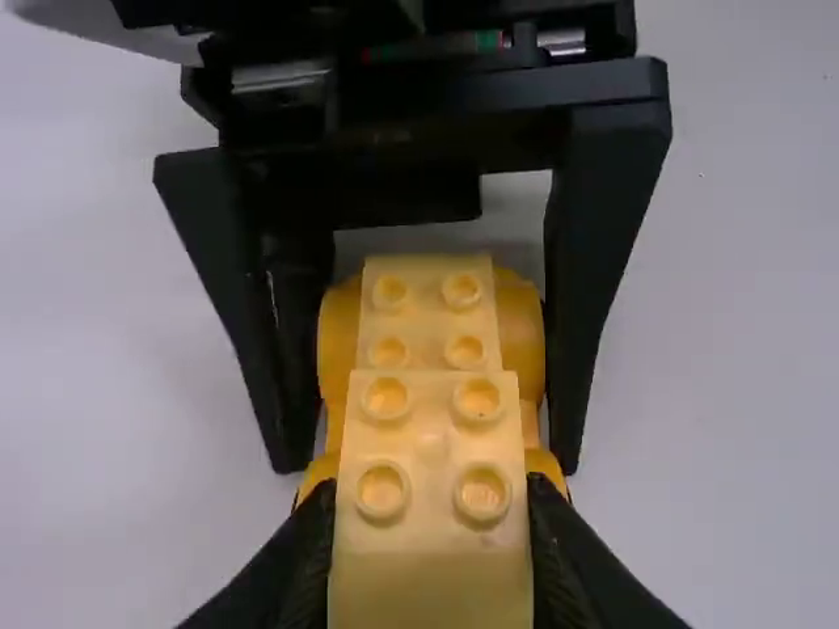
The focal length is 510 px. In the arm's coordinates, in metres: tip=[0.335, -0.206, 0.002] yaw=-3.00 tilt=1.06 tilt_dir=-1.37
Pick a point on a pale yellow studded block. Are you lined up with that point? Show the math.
Pale yellow studded block: at (430, 439)
Going straight down, the gripper lands at: (433, 505)
Error right in the image ≈ 0.001 m
Error up in the image ≈ 0.008 m
Image right, in the arm's axes = (cos(yaw), sin(yaw)) = (cos(-3.00), sin(-3.00)) = (-0.990, -0.141)
Image up, in the arm's axes = (-sin(yaw), cos(yaw)) = (0.141, -0.990)
Move = error right * image right + error up * image up = 0.001 * (-0.990, -0.141) + 0.008 * (0.141, -0.990) = (0.000, -0.008) m
Goal = tip + move = (0.335, -0.206) + (0.000, -0.008) = (0.335, -0.214) m
Distance to move = sqrt(0.000^2 + (-0.008)^2) = 0.008 m
Lined up (within 0.02 m)? 0.008 < 0.02, so yes
